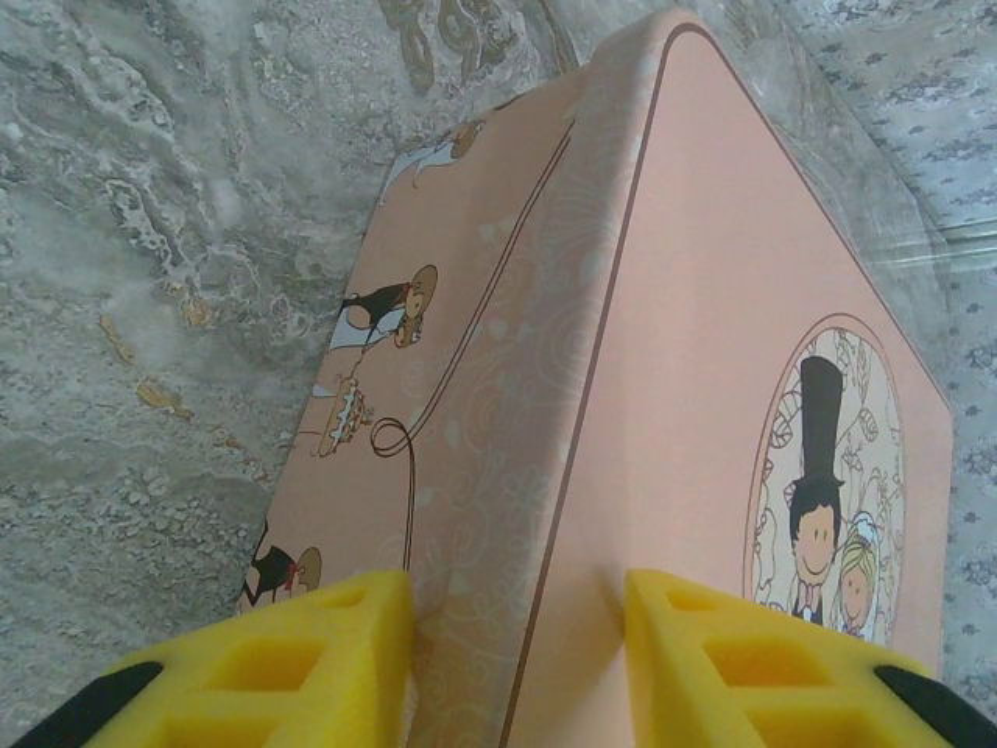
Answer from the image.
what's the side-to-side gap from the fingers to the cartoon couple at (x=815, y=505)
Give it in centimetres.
7.3 cm right
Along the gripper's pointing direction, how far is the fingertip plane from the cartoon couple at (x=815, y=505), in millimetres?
around 48 mm
